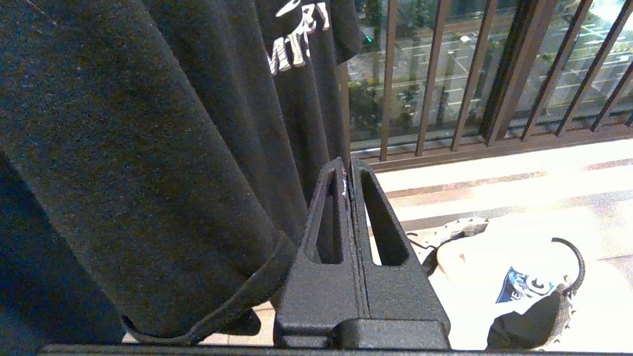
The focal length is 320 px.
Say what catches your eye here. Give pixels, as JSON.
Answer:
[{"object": "black T-shirt", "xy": [149, 148]}]

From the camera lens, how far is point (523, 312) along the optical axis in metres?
0.76

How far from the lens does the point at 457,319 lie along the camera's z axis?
742 millimetres
